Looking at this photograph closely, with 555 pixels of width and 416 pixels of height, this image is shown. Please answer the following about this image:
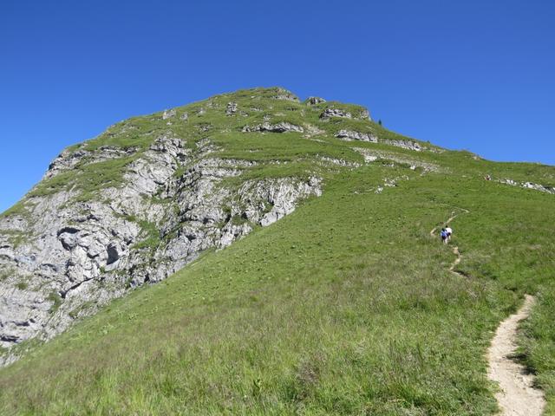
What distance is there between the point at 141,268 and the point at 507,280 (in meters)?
66.2

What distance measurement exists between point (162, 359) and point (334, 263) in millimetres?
17332

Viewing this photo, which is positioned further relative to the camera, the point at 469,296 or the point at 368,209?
the point at 368,209

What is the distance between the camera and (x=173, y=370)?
926 cm

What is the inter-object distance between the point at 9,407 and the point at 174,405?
4.91 m

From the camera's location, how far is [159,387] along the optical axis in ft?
26.6

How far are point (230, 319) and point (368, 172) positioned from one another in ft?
177

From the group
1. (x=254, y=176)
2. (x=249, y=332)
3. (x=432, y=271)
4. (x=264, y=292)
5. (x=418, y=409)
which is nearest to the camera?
(x=418, y=409)

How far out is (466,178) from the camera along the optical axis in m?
54.9

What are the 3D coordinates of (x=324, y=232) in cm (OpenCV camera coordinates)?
(551, 288, 3716)

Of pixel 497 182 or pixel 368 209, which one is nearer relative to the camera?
pixel 368 209

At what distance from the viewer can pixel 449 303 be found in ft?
42.2

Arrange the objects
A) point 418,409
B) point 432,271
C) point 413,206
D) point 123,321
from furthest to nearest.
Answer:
point 413,206
point 123,321
point 432,271
point 418,409

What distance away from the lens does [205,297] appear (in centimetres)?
2688

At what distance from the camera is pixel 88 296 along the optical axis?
7344cm

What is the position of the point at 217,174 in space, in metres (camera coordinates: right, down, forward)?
(-14.62, -8.10, 77.31)

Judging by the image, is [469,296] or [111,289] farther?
[111,289]

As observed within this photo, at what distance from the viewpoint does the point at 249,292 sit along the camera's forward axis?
24.6 meters

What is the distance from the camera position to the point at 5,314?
7794 centimetres

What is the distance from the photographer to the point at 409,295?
1426 cm

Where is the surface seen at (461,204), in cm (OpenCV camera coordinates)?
(2235, -37, 3866)

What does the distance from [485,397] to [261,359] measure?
17.3 feet

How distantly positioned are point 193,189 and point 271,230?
36009 mm
